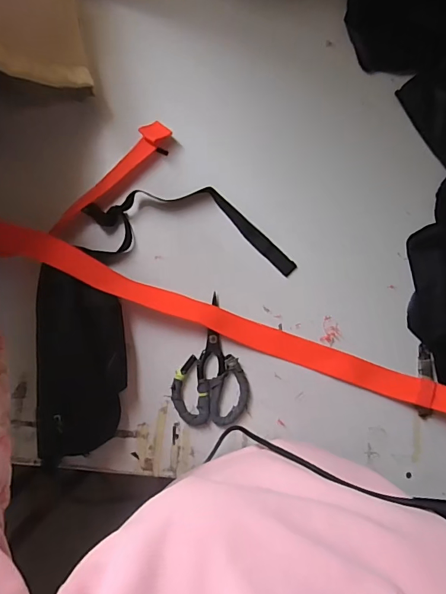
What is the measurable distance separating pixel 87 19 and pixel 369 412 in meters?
0.720

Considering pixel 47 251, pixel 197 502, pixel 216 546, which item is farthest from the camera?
pixel 47 251

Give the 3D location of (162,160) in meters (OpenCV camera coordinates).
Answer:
(-0.091, -0.207, 0.633)

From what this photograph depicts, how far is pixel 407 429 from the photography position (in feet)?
1.962

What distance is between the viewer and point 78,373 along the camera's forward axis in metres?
0.527

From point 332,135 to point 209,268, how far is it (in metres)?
0.286

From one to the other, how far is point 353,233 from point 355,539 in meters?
0.477

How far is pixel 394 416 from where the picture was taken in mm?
600

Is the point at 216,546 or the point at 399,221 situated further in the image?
the point at 399,221

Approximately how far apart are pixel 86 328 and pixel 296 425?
1.057 feet

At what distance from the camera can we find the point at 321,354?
2.012 feet

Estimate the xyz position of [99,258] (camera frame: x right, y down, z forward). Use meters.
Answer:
(-0.178, -0.056, 0.603)

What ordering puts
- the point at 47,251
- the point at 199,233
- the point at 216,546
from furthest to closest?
the point at 199,233, the point at 47,251, the point at 216,546

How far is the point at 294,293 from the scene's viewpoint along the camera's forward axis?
0.617 metres

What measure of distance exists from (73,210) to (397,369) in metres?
0.526

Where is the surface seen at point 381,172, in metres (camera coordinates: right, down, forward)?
(0.239, -0.189, 0.632)

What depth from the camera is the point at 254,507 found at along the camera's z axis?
0.261 metres

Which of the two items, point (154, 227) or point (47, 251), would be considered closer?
point (47, 251)

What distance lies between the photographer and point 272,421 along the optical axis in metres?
0.600

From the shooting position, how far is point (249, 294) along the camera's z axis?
2.018 ft

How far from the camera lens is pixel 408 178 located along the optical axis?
0.624 metres

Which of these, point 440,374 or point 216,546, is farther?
point 440,374

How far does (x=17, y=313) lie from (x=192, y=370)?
10.44 inches
